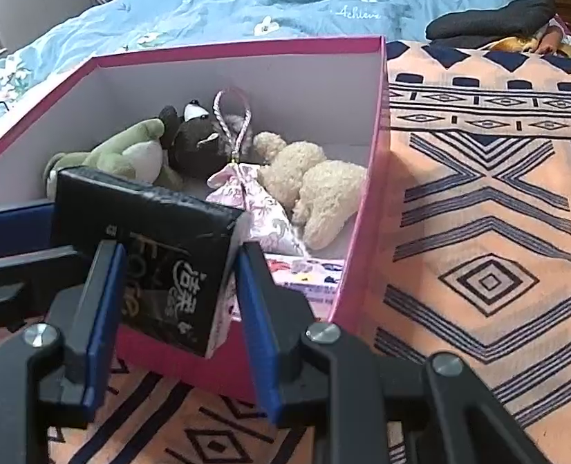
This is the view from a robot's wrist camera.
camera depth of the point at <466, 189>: 0.318 m.
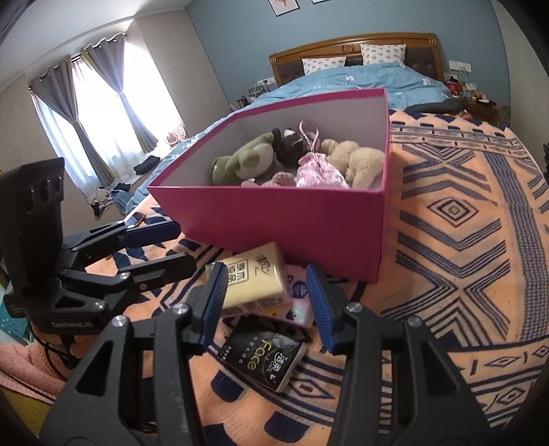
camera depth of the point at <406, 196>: 0.216 m.
